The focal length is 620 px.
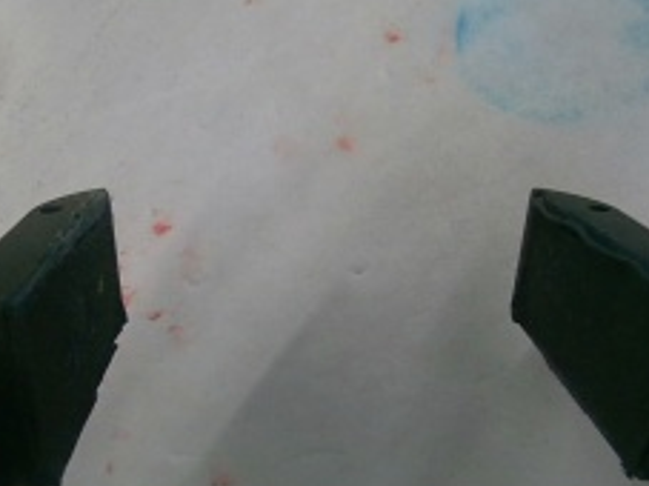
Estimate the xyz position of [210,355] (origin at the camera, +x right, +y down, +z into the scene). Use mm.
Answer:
(-24, 23, 126)

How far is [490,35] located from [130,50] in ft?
0.30

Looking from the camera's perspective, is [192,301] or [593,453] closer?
[593,453]

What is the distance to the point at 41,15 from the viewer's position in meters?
0.18

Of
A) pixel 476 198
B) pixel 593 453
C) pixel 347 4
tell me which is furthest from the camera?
pixel 347 4

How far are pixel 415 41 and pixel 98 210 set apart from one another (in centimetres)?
8.4

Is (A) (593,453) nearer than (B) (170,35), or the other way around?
(A) (593,453)

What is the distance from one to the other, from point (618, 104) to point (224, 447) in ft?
0.34

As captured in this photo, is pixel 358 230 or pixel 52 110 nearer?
pixel 358 230

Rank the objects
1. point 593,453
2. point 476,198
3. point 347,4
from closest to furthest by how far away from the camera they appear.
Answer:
point 593,453 → point 476,198 → point 347,4

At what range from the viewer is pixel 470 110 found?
135 millimetres

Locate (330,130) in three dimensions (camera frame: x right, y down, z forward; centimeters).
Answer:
(0.1, -2.5, 14.1)

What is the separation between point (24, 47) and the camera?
178 millimetres

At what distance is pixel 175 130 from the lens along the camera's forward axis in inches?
5.99

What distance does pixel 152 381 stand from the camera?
12.7cm

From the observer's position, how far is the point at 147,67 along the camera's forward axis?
0.16 m

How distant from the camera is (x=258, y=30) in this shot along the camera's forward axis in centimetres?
15.8

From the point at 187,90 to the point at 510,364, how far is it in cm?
10.1

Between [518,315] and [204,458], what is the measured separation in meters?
0.07

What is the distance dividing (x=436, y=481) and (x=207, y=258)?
0.215 ft

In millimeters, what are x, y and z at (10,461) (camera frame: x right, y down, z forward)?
(-41, 28, 76)

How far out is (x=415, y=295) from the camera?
0.12 meters

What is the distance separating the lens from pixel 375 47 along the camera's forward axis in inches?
5.79
